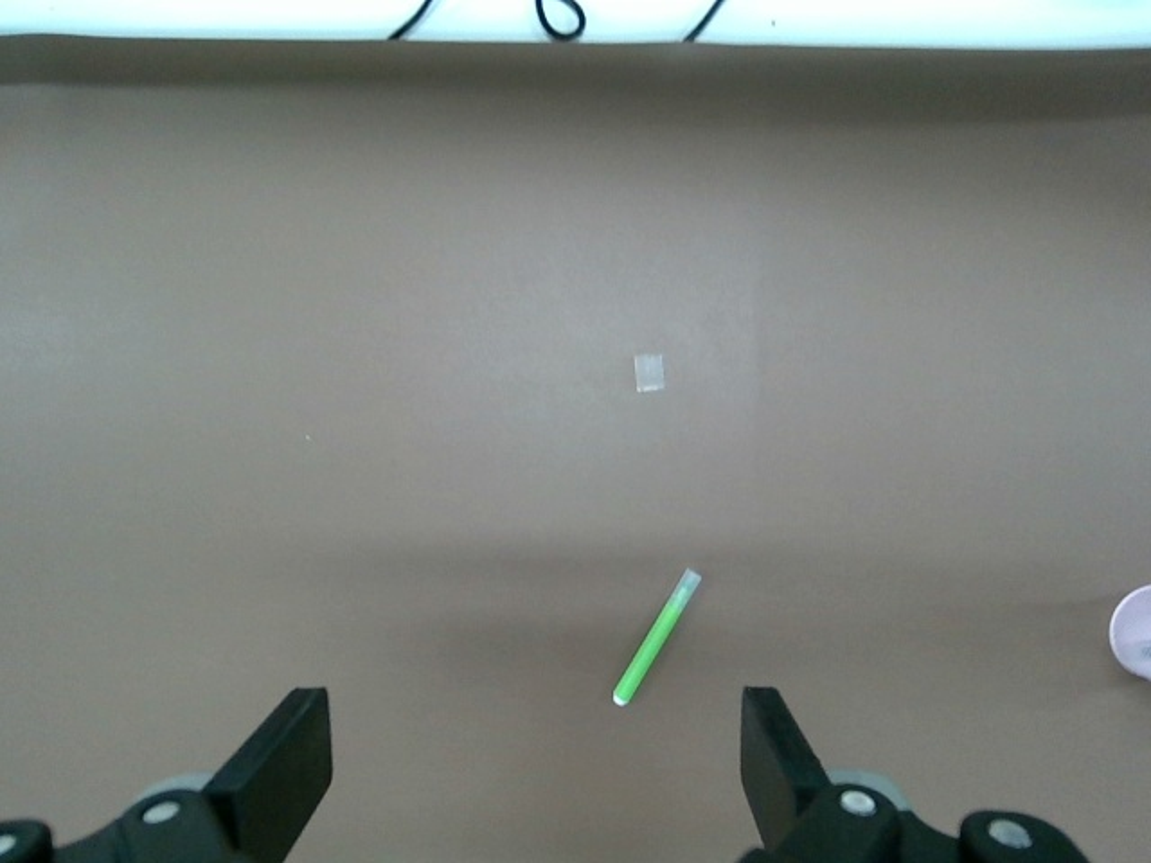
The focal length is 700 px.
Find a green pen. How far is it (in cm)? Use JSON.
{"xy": [653, 642], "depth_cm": 59.2}
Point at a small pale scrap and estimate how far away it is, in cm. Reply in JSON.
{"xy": [650, 364], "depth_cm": 59.6}
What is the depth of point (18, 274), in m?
0.607
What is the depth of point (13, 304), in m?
0.608
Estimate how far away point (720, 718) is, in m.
0.604
